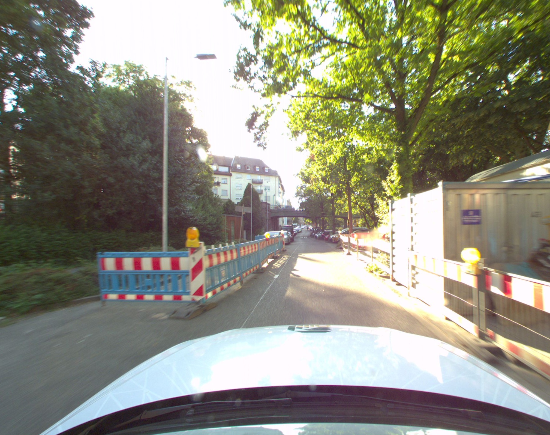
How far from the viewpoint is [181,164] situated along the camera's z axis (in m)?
16.6

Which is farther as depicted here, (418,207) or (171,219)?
(171,219)

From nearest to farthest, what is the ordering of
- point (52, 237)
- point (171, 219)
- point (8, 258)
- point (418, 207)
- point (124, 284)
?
point (418, 207) < point (124, 284) < point (8, 258) < point (52, 237) < point (171, 219)

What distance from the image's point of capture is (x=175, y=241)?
685 inches

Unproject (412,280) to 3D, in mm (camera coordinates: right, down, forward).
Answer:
(3020, 1352, 5424)

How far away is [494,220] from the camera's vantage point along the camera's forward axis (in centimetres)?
407

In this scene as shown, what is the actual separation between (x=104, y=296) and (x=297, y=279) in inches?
179

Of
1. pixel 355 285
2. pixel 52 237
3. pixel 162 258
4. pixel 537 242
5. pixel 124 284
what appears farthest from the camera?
pixel 52 237

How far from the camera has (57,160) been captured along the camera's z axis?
1010 centimetres

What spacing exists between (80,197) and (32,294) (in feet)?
26.8

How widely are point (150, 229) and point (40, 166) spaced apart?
5995 millimetres

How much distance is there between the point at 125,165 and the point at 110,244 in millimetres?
3533

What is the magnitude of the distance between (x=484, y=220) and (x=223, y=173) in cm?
7086

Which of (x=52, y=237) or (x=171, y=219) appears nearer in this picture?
(x=52, y=237)

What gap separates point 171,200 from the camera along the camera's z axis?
15.7 metres

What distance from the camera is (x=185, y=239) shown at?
18.2 metres

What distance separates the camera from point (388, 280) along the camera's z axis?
716cm

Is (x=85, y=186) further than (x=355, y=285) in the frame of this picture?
Yes

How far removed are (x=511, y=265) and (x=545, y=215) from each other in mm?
852

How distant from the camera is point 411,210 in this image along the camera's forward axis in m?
5.50

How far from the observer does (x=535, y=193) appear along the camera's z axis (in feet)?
12.8

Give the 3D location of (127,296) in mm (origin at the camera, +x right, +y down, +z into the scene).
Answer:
(-2931, 1588, 5732)

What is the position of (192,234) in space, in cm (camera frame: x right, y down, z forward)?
(-551, 119, 1908)
